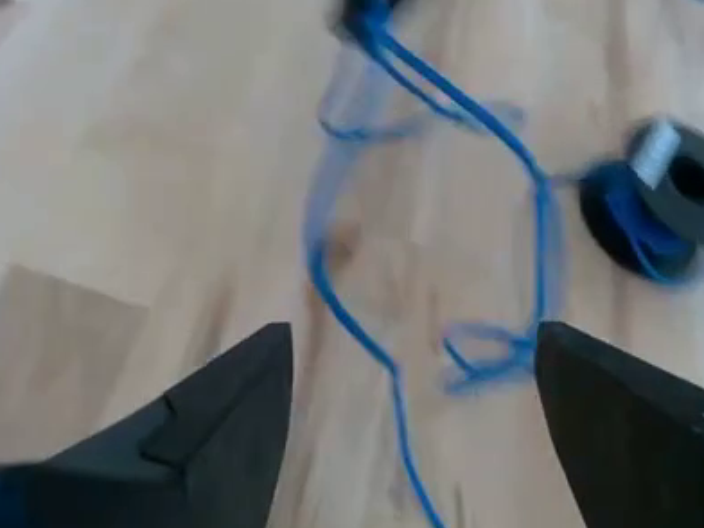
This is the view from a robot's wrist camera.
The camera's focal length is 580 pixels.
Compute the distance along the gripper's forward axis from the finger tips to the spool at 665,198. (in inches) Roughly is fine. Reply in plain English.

In the pointing direction, the distance still to close between the jaws and the spool at 665,198 is 5 inches.

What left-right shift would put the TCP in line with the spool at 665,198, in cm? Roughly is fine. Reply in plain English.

The arm's lateral step to align the jaws with the spool at 665,198 is 11 centimetres right.

